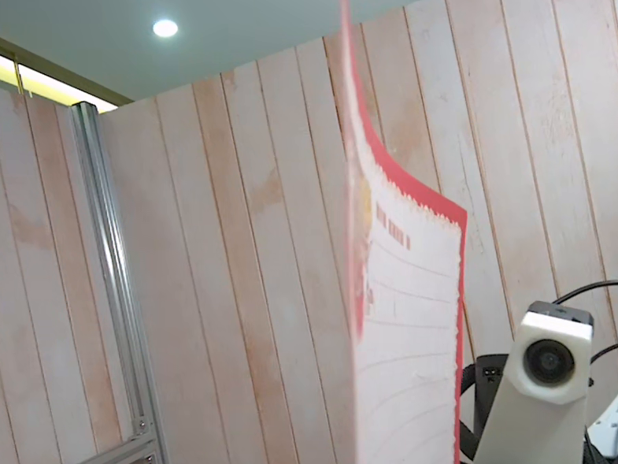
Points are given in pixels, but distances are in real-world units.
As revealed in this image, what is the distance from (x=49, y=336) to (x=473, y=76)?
2.374 ft

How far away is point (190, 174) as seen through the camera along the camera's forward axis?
93.8cm

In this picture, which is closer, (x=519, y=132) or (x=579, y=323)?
(x=579, y=323)

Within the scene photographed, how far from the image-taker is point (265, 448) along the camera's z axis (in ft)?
2.82

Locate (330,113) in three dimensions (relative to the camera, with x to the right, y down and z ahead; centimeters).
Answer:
(3.9, -16.9, 86.6)

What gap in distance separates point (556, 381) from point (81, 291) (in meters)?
0.82

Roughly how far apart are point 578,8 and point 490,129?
187 mm

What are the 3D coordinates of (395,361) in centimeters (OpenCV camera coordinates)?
(1.7, 2.4, 9.9)

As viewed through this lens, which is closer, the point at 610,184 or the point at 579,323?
the point at 579,323

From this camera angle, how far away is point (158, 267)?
94.8cm

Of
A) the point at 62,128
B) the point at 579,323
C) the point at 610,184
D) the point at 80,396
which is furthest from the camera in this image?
the point at 62,128

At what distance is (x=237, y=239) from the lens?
904mm

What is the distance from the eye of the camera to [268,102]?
90.2cm

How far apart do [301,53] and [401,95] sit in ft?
0.57

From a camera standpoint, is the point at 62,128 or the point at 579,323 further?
the point at 62,128

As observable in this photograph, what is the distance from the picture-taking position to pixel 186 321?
3.029ft

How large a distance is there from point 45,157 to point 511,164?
724 millimetres

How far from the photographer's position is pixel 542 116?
0.75 metres

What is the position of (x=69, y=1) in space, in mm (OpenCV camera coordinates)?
(-963, -862, 2442)

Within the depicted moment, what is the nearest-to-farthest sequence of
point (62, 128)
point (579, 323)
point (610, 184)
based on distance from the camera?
point (579, 323) → point (610, 184) → point (62, 128)

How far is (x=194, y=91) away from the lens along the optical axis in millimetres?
946

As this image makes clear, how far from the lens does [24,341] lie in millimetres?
784

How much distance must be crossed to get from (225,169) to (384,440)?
2.783 feet
